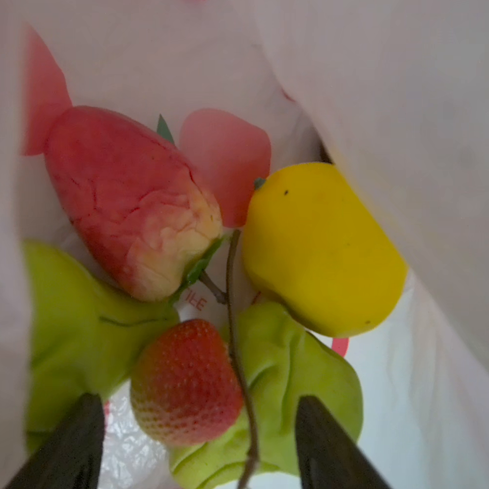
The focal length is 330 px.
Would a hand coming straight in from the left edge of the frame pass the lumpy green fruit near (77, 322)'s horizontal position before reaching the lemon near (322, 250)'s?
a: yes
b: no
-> a
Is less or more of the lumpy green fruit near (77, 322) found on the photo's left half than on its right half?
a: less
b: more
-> b
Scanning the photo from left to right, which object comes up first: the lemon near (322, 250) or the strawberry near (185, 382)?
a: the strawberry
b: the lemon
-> a
